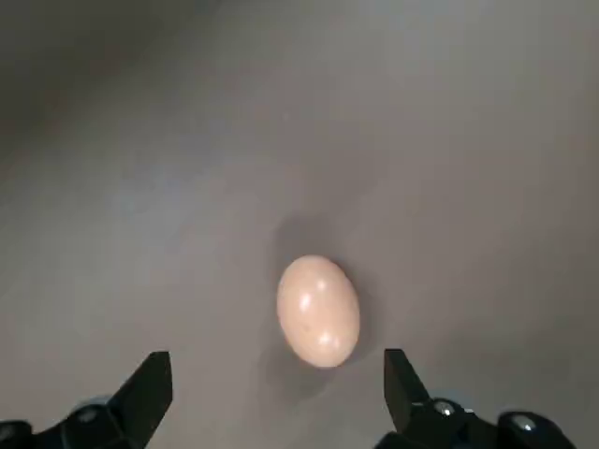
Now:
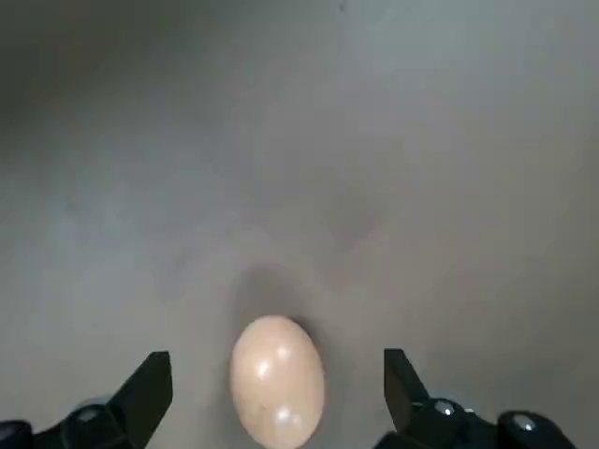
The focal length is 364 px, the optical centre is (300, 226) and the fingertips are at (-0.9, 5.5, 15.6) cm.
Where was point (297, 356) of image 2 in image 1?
[334, 286]
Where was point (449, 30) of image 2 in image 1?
out of view
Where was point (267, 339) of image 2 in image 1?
[307, 272]
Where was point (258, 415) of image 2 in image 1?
[303, 336]
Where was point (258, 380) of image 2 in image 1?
[302, 306]
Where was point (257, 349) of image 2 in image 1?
[299, 280]
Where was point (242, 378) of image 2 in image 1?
[289, 303]
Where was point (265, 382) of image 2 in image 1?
[307, 308]
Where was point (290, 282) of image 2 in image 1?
[322, 226]
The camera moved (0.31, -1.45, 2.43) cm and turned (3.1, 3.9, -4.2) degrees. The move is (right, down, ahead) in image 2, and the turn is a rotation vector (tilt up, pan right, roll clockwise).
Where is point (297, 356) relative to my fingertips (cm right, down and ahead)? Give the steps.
Match in image 1: (334, 286)
Lens distortion: small
Corrected for the turn = (334, 286) rotated by (-3.1, -3.9, 4.2) degrees = (304, 308)
Disparity in y = 308 - 356 = -48 px
Pixels from centre = 308 - 226 = 82 px
Depth = (focal length × move down - pixels from centre × move ahead) / disparity = (364 × (-1.45) - 82 × 2.43) / (-48) = (-527.8 - 199.26) / (-48) = -727.06 / (-48) = 15.1 cm
Right of the camera = (x - centre x) × depth / focal length = (297 - 300) × 15.1 / 364 = -0.1 cm
Down from the camera = (y - centre y) × depth / focal length = (356 - 226) × 15.1 / 364 = 5.4 cm
Offset = (right, down, depth) - fingertips = (-0.1, 5.4, 15.1) - (-0.9, 5.5, 15.6) = (0.8, -0.1, -0.5) cm
Between the fingers? yes
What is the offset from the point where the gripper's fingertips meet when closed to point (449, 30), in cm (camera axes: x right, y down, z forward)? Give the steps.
Match in image 1: out of view, so can't triangulate
Depth ≈ 22.1 cm
Right of the camera ≈ 9.2 cm
Down from the camera ≈ -12.1 cm
Offset = (right, down, depth) - fingertips = (9.2, -12.1, 22.1) - (-0.9, 5.5, 15.6) = (10.1, -17.6, 6.5) cm
Between the fingers? no
